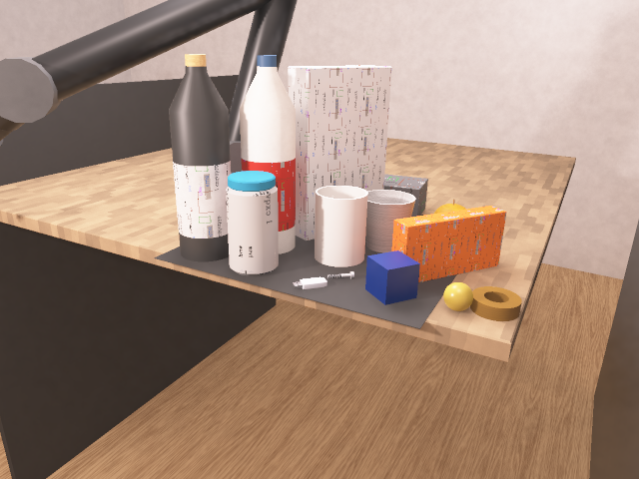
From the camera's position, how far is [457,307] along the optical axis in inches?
26.43

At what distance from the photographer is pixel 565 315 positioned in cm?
246.7

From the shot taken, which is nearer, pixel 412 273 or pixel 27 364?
pixel 412 273

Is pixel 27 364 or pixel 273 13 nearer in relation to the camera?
pixel 273 13

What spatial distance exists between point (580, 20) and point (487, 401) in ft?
6.529

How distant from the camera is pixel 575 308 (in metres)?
2.535

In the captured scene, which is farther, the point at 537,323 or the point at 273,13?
the point at 537,323

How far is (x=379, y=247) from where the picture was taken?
0.869m

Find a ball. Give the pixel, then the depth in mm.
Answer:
[458,296], 666 mm

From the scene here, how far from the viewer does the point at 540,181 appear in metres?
1.370

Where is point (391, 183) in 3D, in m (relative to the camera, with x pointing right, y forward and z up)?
(0.147, 1.047, 0.115)

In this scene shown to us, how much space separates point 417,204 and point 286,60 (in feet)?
9.232

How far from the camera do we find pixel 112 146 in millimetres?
1484

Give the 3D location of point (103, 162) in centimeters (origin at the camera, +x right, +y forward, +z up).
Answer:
(-61.6, 146.7, 22.1)

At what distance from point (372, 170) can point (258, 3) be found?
1.174 ft

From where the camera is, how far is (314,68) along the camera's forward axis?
0.819m

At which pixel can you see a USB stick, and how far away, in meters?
(311, 283), 0.735 meters

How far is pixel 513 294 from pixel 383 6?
2.820 metres

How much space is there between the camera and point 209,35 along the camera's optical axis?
12.500 ft
